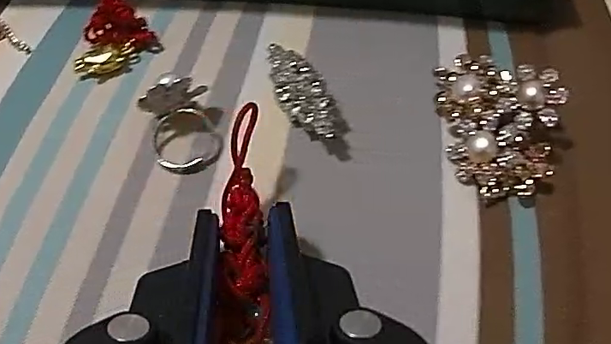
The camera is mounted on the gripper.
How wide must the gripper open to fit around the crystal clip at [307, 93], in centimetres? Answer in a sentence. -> To grasp the crystal clip at [307, 93], the gripper must open about 1.6 cm.
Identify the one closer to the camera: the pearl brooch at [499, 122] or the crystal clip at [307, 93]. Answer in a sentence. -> Between the pearl brooch at [499, 122] and the crystal clip at [307, 93], the lens is nearest to the pearl brooch.
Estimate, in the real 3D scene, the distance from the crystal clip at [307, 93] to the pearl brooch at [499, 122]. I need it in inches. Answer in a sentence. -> The crystal clip at [307, 93] and the pearl brooch at [499, 122] are 2.3 in apart.
